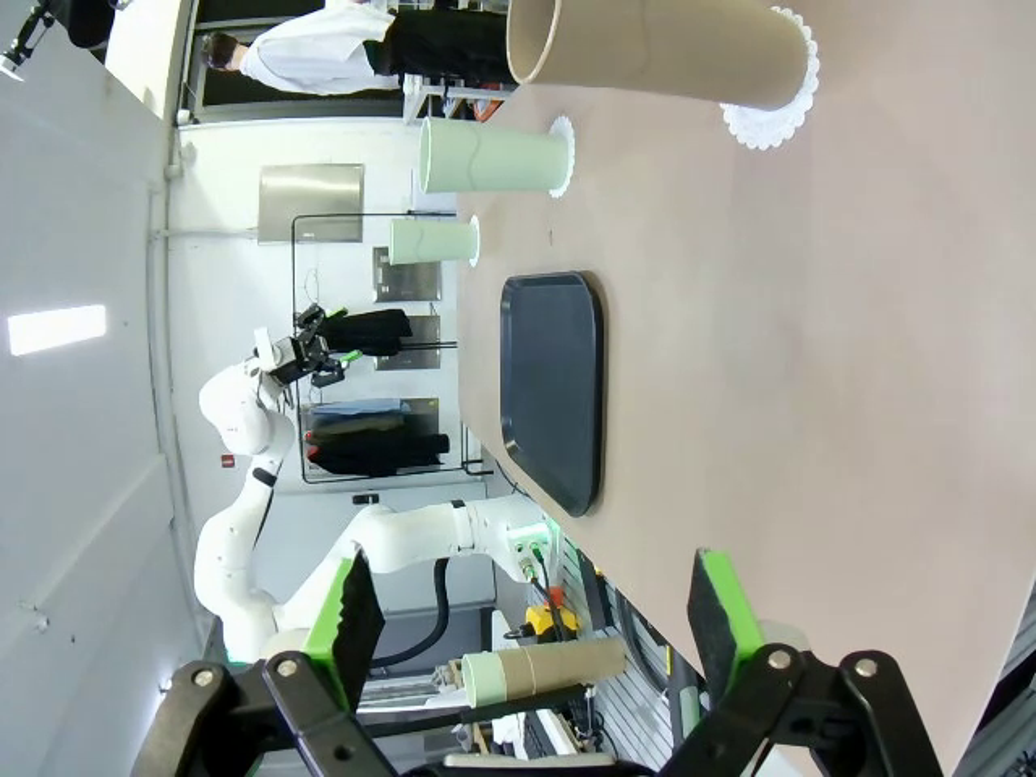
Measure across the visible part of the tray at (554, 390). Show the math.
True size ≈ 26.5 cm
Edges: (552, 274), (552, 499)
Size in pixels = 499 - 274 = 225 px
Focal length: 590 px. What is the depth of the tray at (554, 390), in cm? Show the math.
Distance = focal length · true size / size in pixels = 590 · 26.5 / 225 = 69.5 cm
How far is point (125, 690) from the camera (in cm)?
256.6
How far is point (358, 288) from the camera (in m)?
4.262
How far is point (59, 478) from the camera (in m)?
2.192
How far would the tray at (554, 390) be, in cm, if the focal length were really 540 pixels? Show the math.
Distance = focal length · true size / size in pixels = 540 · 26.5 / 225 = 63.6 cm
